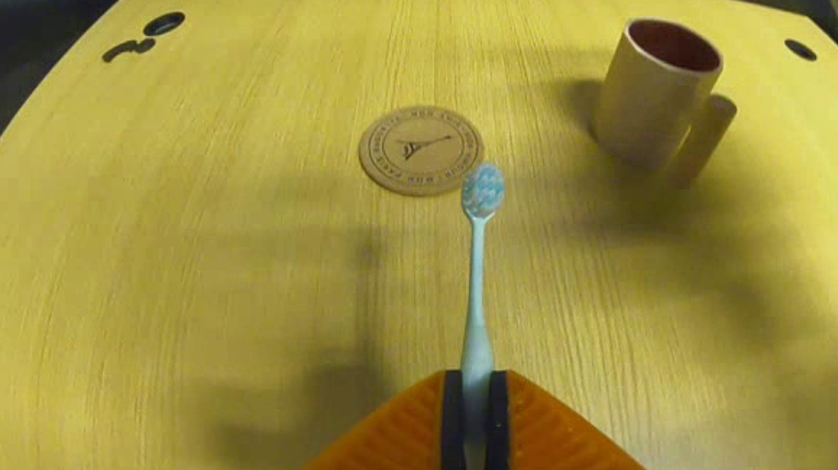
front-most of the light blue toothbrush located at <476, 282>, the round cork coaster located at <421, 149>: light blue toothbrush
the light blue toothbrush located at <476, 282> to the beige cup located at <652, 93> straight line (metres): 0.213
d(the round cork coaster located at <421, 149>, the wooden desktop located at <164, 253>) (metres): 0.199
